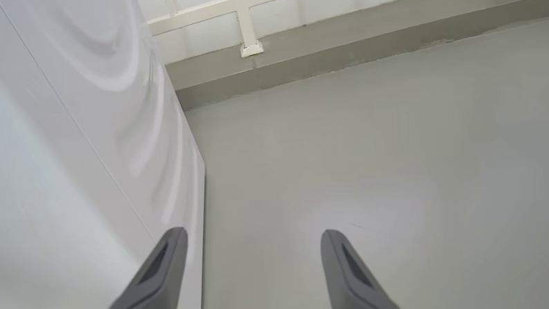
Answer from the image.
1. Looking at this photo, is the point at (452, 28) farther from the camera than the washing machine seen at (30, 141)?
yes
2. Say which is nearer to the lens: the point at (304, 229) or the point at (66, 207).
point at (66, 207)
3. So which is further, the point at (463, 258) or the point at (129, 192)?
point at (463, 258)
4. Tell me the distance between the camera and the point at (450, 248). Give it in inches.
20.4
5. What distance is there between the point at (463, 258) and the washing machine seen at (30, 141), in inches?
21.3
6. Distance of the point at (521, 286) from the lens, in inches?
17.8
